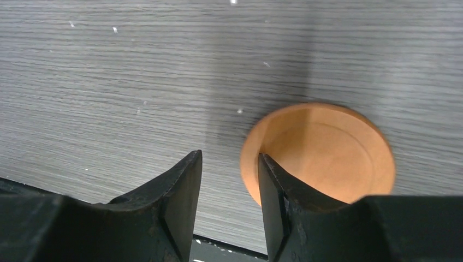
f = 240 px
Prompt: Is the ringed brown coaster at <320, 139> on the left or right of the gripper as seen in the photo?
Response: Right

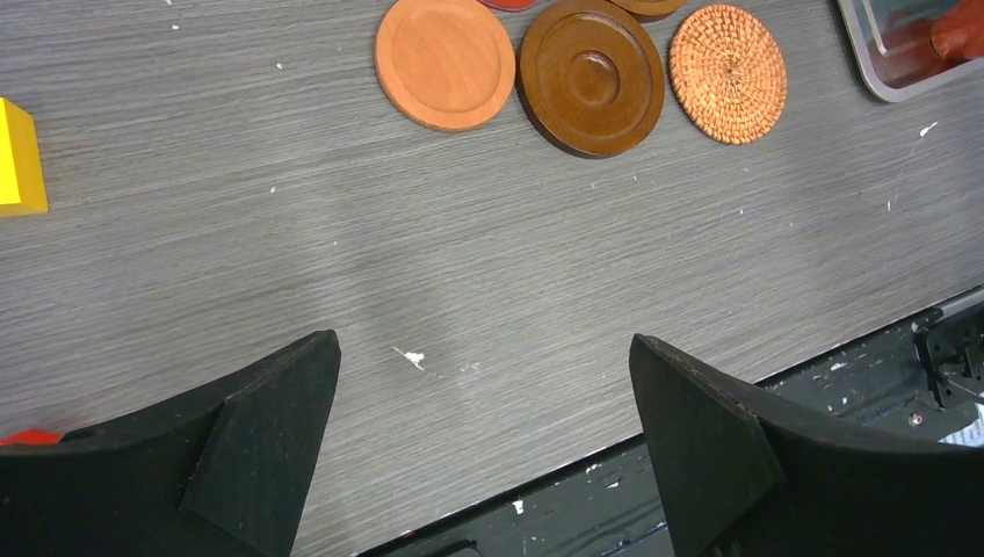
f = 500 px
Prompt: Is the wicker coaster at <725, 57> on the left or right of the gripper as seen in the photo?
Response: Right

